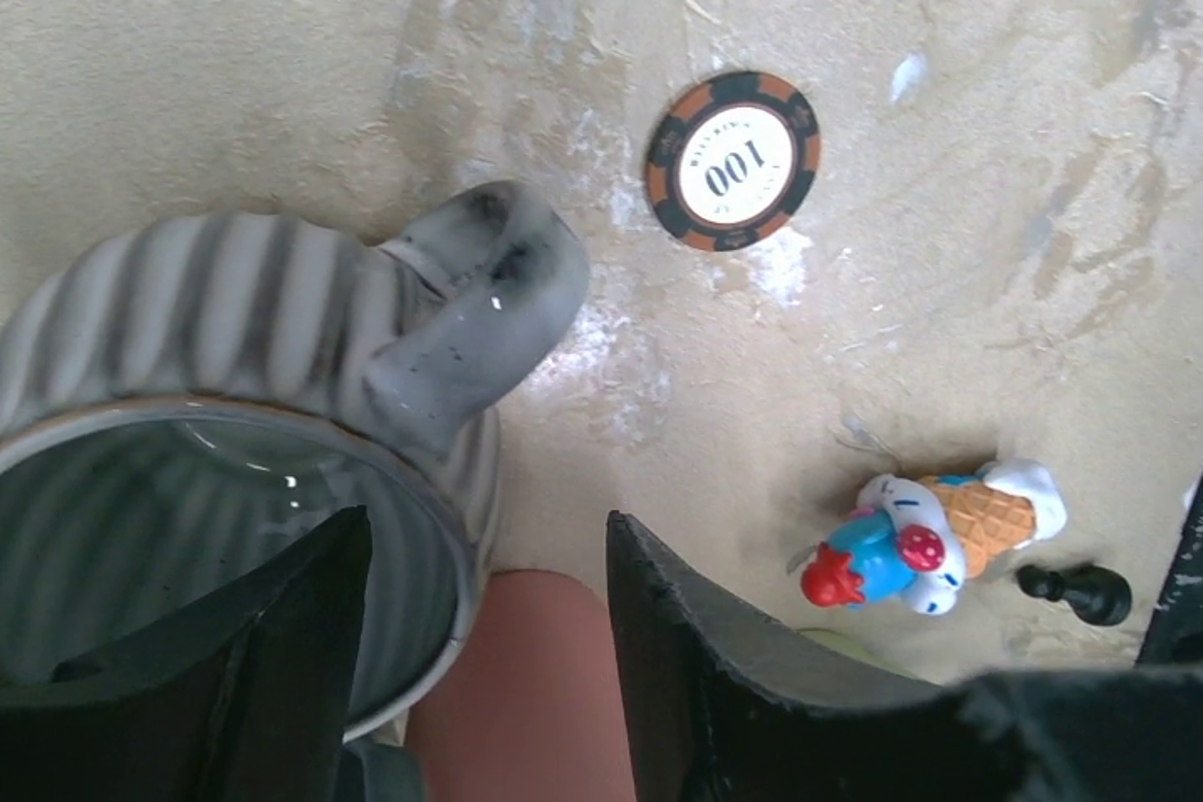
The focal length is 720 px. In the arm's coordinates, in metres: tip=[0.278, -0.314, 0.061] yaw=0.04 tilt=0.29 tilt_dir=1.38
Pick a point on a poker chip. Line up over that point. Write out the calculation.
Poker chip: pixel (732, 160)
Where the gripper would land: (482, 400)
Offset right in the image ~ 0.057 m
Offset up in the image ~ 0.062 m
Image right, in the arm's axes = (cos(yaw), sin(yaw)) = (cos(0.04), sin(0.04)) = (0.999, 0.040)
Image up, in the arm's axes = (-sin(yaw), cos(yaw)) = (-0.040, 0.999)
Move = offset right * image right + offset up * image up = 0.057 * (0.999, 0.040) + 0.062 * (-0.040, 0.999) = (0.054, 0.064) m
New position = tip + move = (0.278, -0.314) + (0.054, 0.064) = (0.332, -0.250) m
Distance to move = sqrt(0.054**2 + 0.064**2) = 0.084 m
Lined up before moving (within 0.02 m)? 0.084 >= 0.02, so no
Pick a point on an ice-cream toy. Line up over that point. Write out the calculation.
Ice-cream toy: pixel (937, 537)
Where the gripper would land: (482, 400)
Offset right in the image ~ 0.117 m
Offset up in the image ~ -0.028 m
Image right, in the arm's axes = (cos(yaw), sin(yaw)) = (cos(0.04), sin(0.04)) = (0.999, 0.040)
Image up, in the arm's axes = (-sin(yaw), cos(yaw)) = (-0.040, 0.999)
Move = offset right * image right + offset up * image up = 0.117 * (0.999, 0.040) + (-0.028) * (-0.040, 0.999) = (0.118, -0.023) m
New position = tip + move = (0.278, -0.314) + (0.118, -0.023) = (0.396, -0.337) m
Distance to move = sqrt(0.118**2 + (-0.023)**2) = 0.120 m
Lined up before moving (within 0.02 m)? 0.120 >= 0.02, so no
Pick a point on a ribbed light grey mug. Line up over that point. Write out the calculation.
Ribbed light grey mug: pixel (222, 334)
Where the gripper would land: (482, 400)
Offset right in the image ~ -0.037 m
Offset up in the image ~ 0.055 m
Image right, in the arm's axes = (cos(yaw), sin(yaw)) = (cos(0.04), sin(0.04)) = (0.999, 0.040)
Image up, in the arm's axes = (-sin(yaw), cos(yaw)) = (-0.040, 0.999)
Move = offset right * image right + offset up * image up = -0.037 * (0.999, 0.040) + 0.055 * (-0.040, 0.999) = (-0.039, 0.053) m
New position = tip + move = (0.278, -0.314) + (-0.039, 0.053) = (0.239, -0.261) m
Distance to move = sqrt((-0.039)**2 + 0.053**2) = 0.066 m
Lined up before moving (within 0.02 m)? 0.066 >= 0.02, so no
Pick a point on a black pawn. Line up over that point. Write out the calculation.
Black pawn: pixel (1074, 588)
Where the gripper would land: (482, 400)
Offset right in the image ~ 0.206 m
Offset up in the image ~ -0.086 m
Image right, in the arm's axes = (cos(yaw), sin(yaw)) = (cos(0.04), sin(0.04)) = (0.999, 0.040)
Image up, in the arm's axes = (-sin(yaw), cos(yaw)) = (-0.040, 0.999)
Move = offset right * image right + offset up * image up = 0.206 * (0.999, 0.040) + (-0.086) * (-0.040, 0.999) = (0.209, -0.078) m
New position = tip + move = (0.278, -0.314) + (0.209, -0.078) = (0.487, -0.392) m
Distance to move = sqrt(0.209**2 + (-0.078)**2) = 0.223 m
Lined up before moving (within 0.02 m)? 0.223 >= 0.02, so no
